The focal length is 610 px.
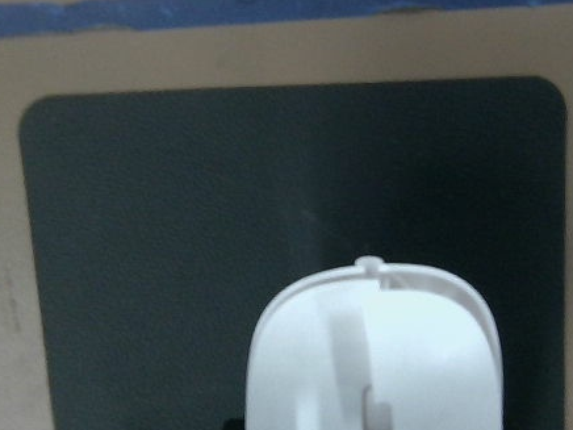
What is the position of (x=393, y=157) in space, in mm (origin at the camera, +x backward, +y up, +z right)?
(-186, 18, 33)

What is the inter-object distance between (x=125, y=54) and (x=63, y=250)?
0.204ft

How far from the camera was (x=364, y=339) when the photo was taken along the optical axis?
129mm

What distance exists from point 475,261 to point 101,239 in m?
0.116

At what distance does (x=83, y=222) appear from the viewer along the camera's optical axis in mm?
191

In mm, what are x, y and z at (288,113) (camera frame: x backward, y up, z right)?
(-185, 31, 1)

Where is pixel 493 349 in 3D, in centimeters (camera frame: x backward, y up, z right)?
(-13.9, -3.1, 4.8)

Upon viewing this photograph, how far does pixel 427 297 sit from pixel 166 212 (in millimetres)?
93

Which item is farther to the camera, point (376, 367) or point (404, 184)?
point (404, 184)

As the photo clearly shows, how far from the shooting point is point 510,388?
19.3 cm

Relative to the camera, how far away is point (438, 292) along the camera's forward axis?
5.15 inches

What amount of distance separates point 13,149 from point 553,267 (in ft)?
0.558

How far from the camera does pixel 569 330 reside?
0.191 meters

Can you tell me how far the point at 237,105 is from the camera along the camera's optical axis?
0.609 ft

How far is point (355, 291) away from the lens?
0.129 metres

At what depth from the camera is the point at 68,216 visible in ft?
0.625

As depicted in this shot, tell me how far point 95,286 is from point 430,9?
0.433 feet

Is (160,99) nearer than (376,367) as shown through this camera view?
No

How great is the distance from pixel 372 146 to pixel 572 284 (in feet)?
0.255

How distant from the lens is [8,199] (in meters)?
0.191

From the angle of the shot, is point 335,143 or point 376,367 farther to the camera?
point 335,143
